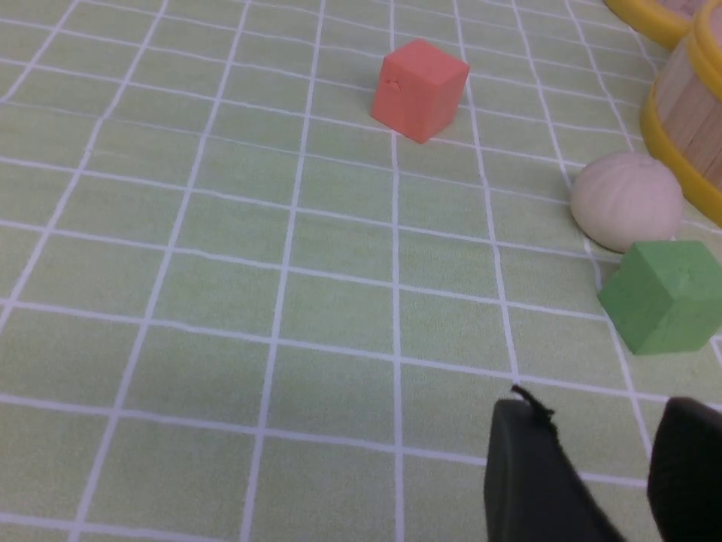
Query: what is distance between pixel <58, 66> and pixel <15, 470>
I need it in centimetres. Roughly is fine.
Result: 23 cm
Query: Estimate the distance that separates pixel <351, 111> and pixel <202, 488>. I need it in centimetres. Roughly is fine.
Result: 24 cm
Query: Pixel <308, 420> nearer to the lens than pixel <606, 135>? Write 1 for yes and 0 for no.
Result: 1
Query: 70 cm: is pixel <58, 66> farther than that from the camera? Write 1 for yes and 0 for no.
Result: 0
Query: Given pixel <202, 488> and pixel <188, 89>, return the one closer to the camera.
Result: Pixel <202, 488>
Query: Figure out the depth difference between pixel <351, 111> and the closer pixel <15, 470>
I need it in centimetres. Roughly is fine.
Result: 18 cm
